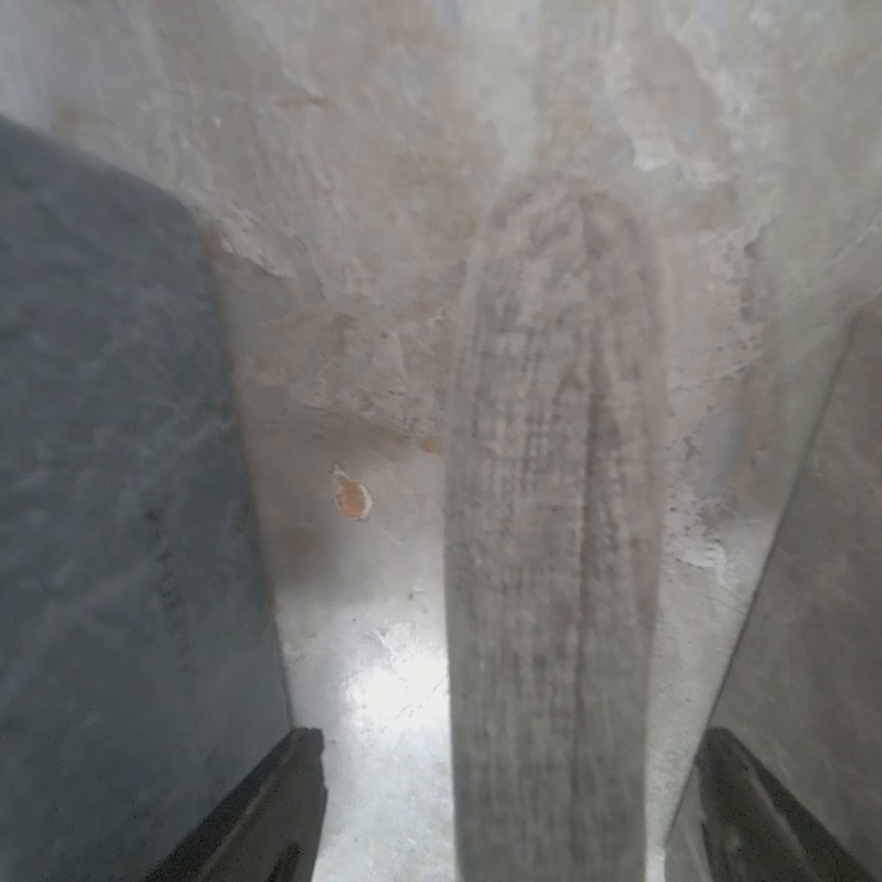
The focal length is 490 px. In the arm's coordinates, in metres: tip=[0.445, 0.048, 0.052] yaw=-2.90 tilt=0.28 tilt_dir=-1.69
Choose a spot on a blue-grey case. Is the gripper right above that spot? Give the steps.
Blue-grey case: at (12, 458)
Spot straight below the gripper: (498, 644)
Offset right in the image ≈ -0.063 m
Offset up in the image ≈ 0.057 m
Image right, in the arm's axes = (cos(yaw), sin(yaw)) = (cos(-2.90), sin(-2.90)) = (-0.971, -0.239)
Image up, in the arm's axes = (-sin(yaw), cos(yaw)) = (0.239, -0.971)
Move = offset right · image right + offset up · image up = -0.063 · (-0.971, -0.239) + 0.057 · (0.239, -0.971) = (0.075, -0.040) m
New position = tip + move = (0.445, 0.048) + (0.075, -0.040) = (0.520, 0.008) m
Distance to move = √(0.075² + (-0.040)²) = 0.085 m
Lined up (within 0.02 m)? 0.085 ≥ 0.02, so no
